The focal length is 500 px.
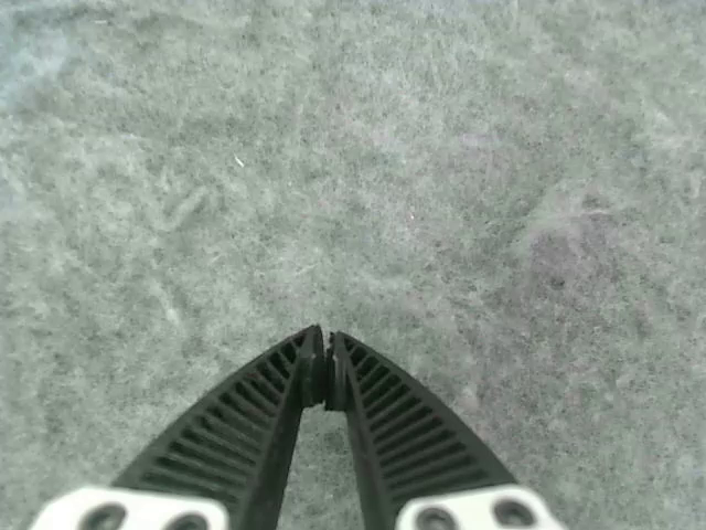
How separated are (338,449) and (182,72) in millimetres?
116

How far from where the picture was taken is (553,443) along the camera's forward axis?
0.478 feet

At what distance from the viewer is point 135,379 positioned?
0.132 metres

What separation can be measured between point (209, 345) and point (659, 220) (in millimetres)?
145

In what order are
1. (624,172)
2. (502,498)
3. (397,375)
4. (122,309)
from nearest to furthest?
1. (502,498)
2. (397,375)
3. (122,309)
4. (624,172)

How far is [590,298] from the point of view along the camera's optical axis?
0.507 ft

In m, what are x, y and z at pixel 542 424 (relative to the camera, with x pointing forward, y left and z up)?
(0.146, -0.056, -0.048)

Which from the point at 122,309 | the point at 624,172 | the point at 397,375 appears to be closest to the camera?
the point at 397,375

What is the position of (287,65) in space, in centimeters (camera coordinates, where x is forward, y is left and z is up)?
(15.2, 1.8, 5.9)

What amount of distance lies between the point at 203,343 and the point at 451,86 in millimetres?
108

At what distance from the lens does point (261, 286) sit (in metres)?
0.140

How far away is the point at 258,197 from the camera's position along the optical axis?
14.4 cm

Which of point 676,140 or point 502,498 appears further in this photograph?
point 676,140

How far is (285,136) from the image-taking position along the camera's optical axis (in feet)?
0.486

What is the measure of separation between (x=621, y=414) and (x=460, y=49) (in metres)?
0.123

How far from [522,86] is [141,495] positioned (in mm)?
154

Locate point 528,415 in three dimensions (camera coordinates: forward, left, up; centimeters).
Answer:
(14.6, -5.2, -4.5)

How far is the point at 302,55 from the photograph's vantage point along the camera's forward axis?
0.502 feet

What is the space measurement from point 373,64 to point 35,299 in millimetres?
117

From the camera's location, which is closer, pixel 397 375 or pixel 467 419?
pixel 397 375

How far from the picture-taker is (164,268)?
137 mm

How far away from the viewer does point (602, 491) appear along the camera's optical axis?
0.146m

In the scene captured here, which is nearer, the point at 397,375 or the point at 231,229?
the point at 397,375
